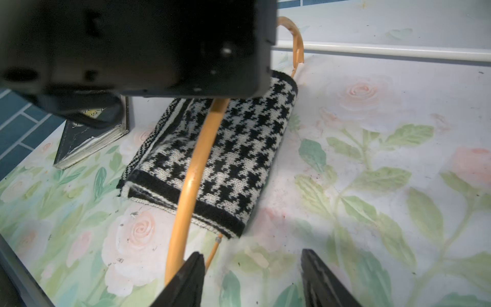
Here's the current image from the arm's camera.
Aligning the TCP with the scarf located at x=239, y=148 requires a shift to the left.
